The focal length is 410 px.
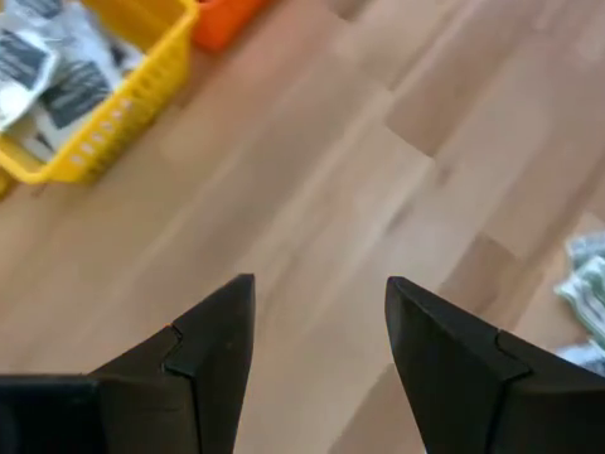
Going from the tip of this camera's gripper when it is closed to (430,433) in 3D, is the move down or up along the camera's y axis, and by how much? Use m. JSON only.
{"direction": "down", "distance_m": 0.021}

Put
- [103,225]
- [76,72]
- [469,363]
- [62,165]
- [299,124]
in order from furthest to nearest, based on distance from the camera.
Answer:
1. [299,124]
2. [103,225]
3. [76,72]
4. [62,165]
5. [469,363]

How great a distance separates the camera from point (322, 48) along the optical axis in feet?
0.843

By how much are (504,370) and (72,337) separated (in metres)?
0.214

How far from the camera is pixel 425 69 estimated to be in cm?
25.9

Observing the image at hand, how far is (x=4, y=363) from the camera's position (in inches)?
8.01

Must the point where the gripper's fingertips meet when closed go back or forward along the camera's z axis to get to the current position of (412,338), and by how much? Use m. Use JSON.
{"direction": "back", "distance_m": 0.021}

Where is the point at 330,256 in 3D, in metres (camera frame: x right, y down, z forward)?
(0.015, 0.016, 0.228)

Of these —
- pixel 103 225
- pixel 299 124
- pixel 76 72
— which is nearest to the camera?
pixel 76 72

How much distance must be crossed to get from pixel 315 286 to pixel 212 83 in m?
0.137

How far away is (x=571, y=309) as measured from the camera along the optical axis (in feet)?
0.753

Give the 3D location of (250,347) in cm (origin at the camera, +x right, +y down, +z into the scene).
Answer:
(-1.3, 2.9, 9.7)

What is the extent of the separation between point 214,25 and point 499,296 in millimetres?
216

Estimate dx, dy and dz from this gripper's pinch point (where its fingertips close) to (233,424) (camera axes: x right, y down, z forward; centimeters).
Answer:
(-2.0, 2.1, -2.7)

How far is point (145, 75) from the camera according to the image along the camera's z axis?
0.190 m

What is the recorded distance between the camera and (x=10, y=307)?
0.210m

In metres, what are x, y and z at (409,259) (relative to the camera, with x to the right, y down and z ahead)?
(0.059, 0.018, 0.230)

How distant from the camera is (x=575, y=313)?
228 mm

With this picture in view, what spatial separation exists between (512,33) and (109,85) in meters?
0.249

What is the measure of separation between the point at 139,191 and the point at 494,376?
8.31 inches

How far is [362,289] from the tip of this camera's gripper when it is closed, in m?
0.119

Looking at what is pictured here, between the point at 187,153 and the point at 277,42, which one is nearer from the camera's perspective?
the point at 187,153

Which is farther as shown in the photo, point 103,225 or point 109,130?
point 103,225

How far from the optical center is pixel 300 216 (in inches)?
9.13

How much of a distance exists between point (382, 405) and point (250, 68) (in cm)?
20.7

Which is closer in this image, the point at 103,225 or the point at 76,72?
the point at 76,72

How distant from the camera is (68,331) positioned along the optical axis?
8.24 inches
